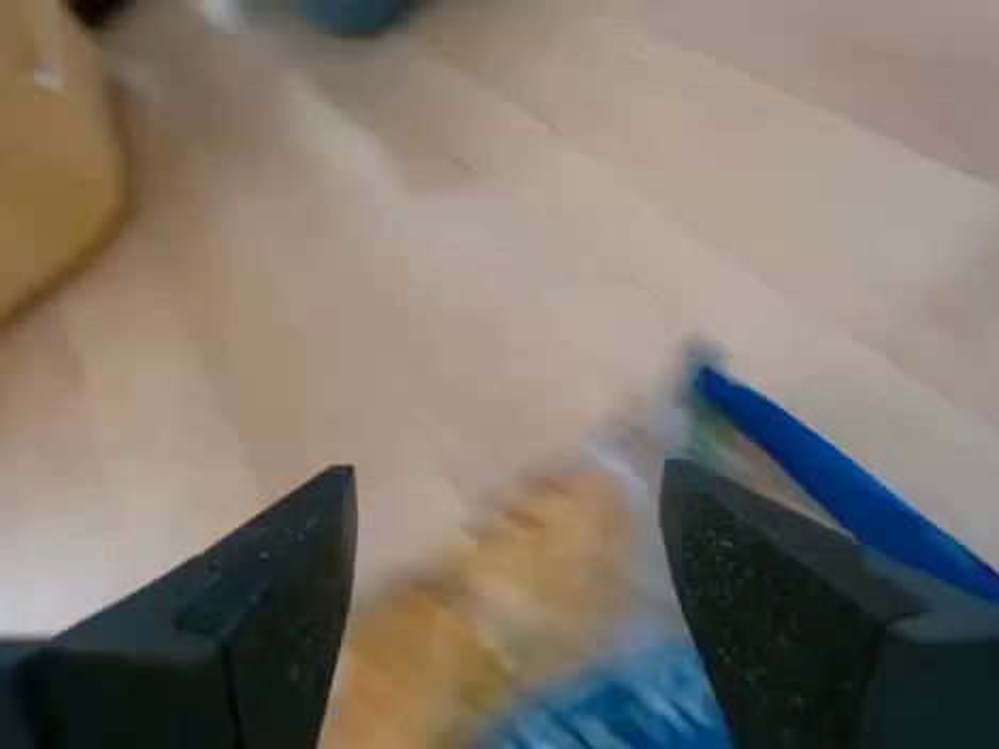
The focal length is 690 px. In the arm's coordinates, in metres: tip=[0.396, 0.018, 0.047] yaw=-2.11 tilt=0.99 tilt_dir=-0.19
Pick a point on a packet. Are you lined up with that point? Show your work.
Packet: at (616, 596)
Going straight down, the gripper lands at: (601, 583)
Gap right in the picture ≈ 0.002 m
Gap up in the picture ≈ -0.003 m
Picture right, in the arm's axes = (cos(yaw), sin(yaw)) = (cos(-2.11), sin(-2.11)) = (-0.513, -0.858)
Picture up, in the arm's axes = (-sin(yaw), cos(yaw)) = (0.858, -0.513)
Move = gap right · picture right + gap up · picture up = 0.002 · (-0.513, -0.858) + (-0.003) · (0.858, -0.513) = (-0.004, 0.000) m
New position = tip + move = (0.396, 0.018) + (-0.004, 0.000) = (0.392, 0.018) m
Distance to move = √((-0.004)² + 0.000²) = 0.004 m
Lined up (within 0.02 m)? 0.004 < 0.02, so yes
